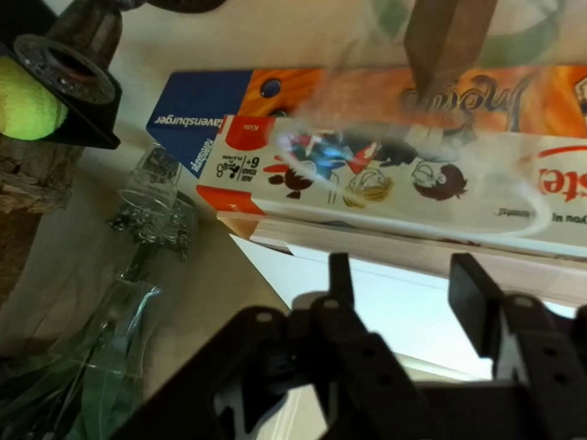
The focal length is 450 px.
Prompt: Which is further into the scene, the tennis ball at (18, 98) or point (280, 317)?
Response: tennis ball at (18, 98)

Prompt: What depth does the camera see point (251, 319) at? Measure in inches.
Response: 4.6

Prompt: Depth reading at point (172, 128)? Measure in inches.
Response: 11.9

